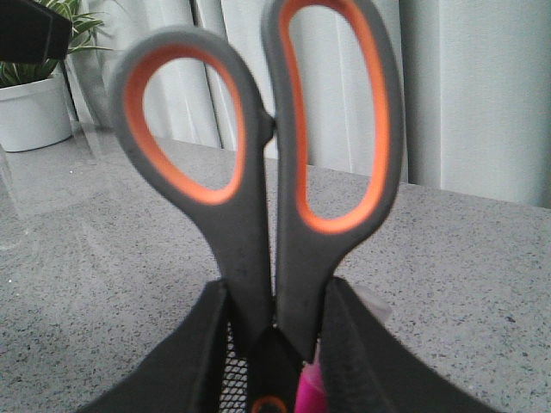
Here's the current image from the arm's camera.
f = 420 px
<question>Would you say the pen near [312, 391] is less than 0.054 m from the gripper's fingertips? True or false?</question>
<answer>true</answer>
<question>For alignment with the scissors near [259, 242], what lateral step should the arm take?</question>
<answer>Compared with the fingertips, the scissors near [259, 242] sit off to the side by 0.005 m to the left.</answer>
<question>camera to the scissors near [259, 242] distance pls</question>
<answer>The distance between the camera and the scissors near [259, 242] comes out to 0.099 m.</answer>
<question>Figure out if the end effector must move up or down in its own image frame to point at the scissors near [259, 242].</question>
<answer>Aiming the end effector at the scissors near [259, 242] requires, in the camera image, a move up.</answer>
